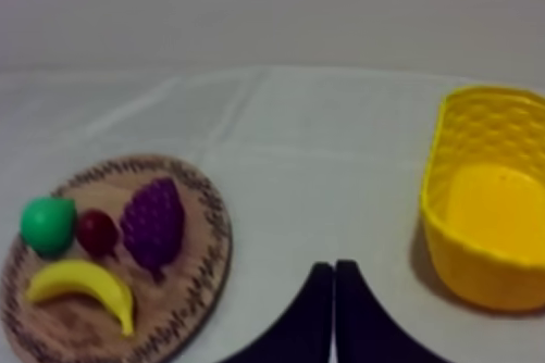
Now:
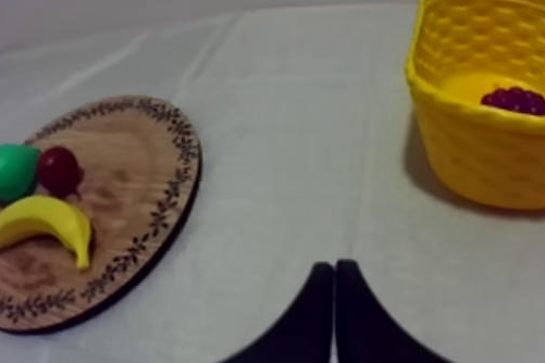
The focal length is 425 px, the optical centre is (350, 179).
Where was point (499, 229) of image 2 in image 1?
[486, 327]
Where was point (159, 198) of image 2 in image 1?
[194, 274]
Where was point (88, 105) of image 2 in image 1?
[119, 158]
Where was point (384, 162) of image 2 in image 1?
[394, 255]
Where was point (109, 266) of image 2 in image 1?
[151, 336]
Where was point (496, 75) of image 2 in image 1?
[503, 167]
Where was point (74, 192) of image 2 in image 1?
[111, 254]
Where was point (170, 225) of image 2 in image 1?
[206, 304]
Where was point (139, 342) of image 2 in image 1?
out of view
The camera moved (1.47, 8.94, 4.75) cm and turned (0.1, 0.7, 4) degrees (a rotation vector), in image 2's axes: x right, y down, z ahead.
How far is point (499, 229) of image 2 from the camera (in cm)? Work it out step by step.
Same point in image 1: (486, 327)
Lens distortion: too large to triangulate
Estimated depth ≈ 31.6 cm
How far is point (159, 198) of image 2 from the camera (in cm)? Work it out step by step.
Same point in image 1: (194, 274)
Lens distortion: too large to triangulate
Estimated depth ≈ 34.2 cm
